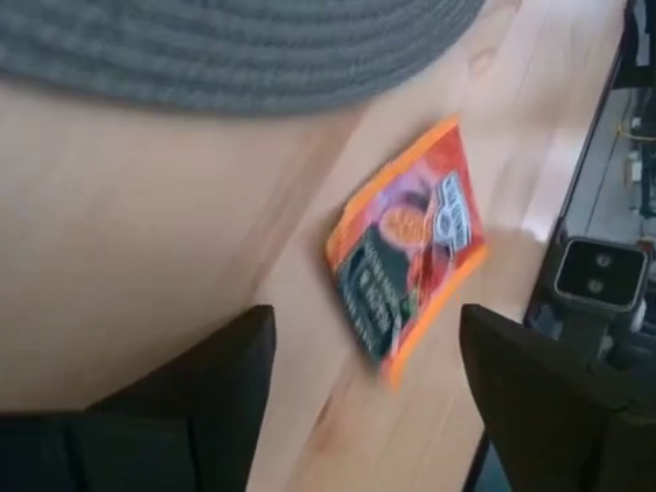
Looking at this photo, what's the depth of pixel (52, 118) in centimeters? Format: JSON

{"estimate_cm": 6.9}

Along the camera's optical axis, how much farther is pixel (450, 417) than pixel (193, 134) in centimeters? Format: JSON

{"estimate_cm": 12.0}

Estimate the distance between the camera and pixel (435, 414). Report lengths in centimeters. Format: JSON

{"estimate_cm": 19.4}

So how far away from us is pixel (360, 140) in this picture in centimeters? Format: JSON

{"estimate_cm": 12.7}

